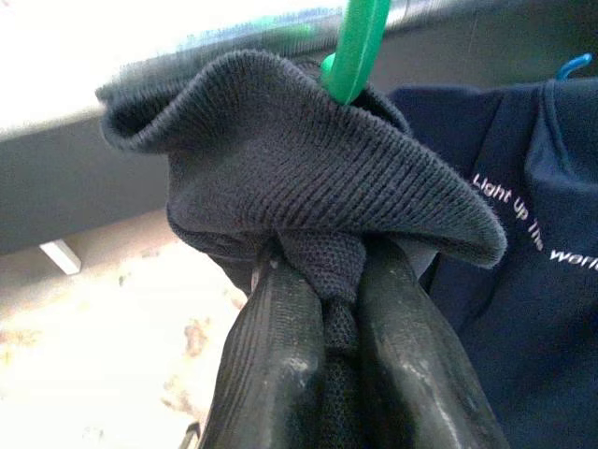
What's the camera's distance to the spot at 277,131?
I'd estimate 7.2cm.
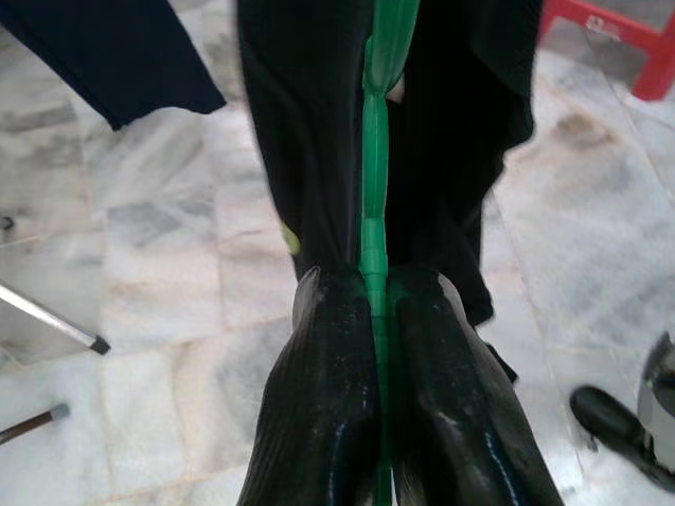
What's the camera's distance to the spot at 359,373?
I'd estimate 5.9cm.
